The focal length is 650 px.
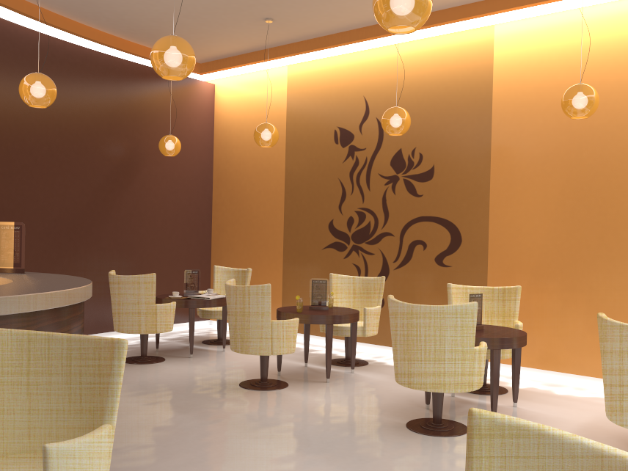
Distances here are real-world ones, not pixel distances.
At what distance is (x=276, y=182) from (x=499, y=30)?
3684 millimetres

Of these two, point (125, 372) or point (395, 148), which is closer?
point (125, 372)

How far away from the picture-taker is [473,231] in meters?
7.41

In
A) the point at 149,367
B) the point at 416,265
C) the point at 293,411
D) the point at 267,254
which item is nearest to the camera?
the point at 293,411

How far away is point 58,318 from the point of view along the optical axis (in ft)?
13.0

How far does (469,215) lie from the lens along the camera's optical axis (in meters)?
7.45

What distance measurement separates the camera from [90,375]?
2.90 m

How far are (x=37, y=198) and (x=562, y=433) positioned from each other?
24.2ft

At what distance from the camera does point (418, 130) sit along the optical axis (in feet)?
25.9

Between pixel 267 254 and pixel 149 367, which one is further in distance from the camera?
pixel 267 254

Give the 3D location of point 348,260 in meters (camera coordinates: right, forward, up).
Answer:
(0.45, 8.53, -0.33)

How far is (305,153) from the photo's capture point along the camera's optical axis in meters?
9.03

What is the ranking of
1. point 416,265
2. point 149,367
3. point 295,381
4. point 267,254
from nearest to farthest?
point 295,381 → point 149,367 → point 416,265 → point 267,254

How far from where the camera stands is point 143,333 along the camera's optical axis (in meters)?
7.07

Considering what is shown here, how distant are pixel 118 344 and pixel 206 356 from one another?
518 centimetres

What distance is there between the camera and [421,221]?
784cm

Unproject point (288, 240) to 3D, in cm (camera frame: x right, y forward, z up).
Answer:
(-36, 920, -7)

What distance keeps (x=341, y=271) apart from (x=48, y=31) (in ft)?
15.4

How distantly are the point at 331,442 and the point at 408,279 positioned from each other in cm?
363

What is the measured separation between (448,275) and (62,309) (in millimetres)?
4764

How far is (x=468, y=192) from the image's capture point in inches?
294

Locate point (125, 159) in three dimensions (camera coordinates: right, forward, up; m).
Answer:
(-2.58, 8.94, 1.04)

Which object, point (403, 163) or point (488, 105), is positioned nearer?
point (488, 105)
